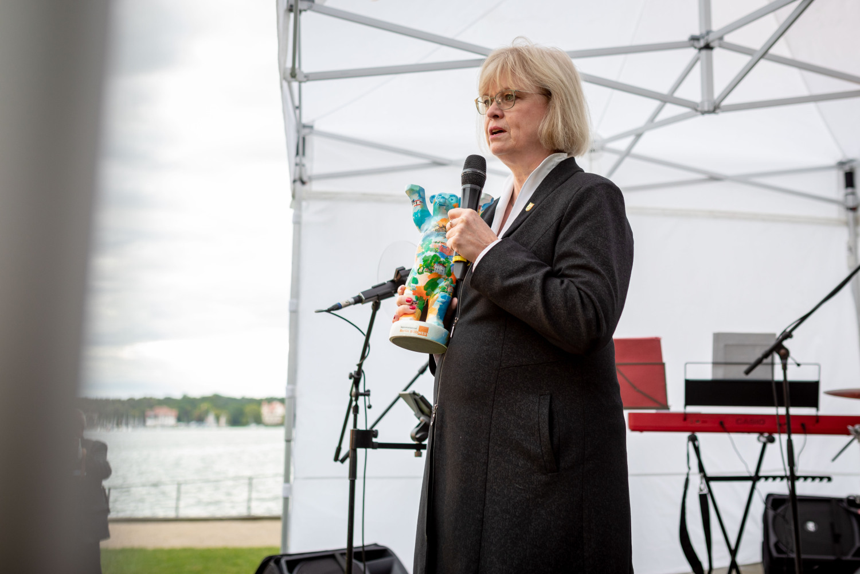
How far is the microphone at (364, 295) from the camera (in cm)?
214.8
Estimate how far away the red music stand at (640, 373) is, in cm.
301.6
